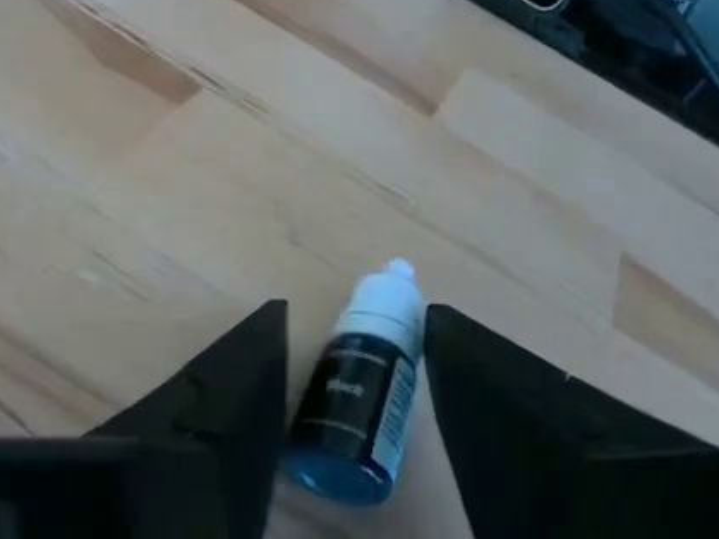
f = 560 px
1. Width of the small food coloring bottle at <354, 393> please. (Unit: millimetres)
18 mm
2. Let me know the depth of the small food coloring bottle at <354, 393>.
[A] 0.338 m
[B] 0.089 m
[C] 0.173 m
B
